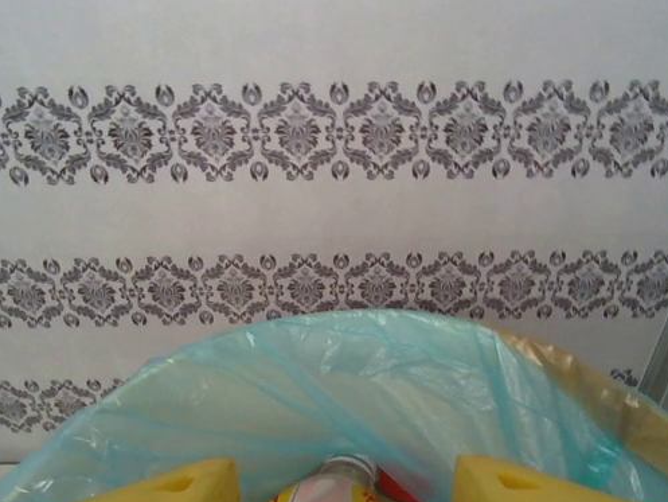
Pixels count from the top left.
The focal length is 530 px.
<question>Depth to the spot at pixel column 219, row 233, please.</question>
<answer>42 cm</answer>
<question>20 cm — is the spot at pixel column 346, row 37 closer than that to the camera? Write 1 for yes and 0 for no.</question>
<answer>0</answer>
<question>How far would I have to move to get from the spot at pixel column 346, row 37 to the spot at pixel column 219, row 233 in a straight line?</question>
<answer>17 cm</answer>
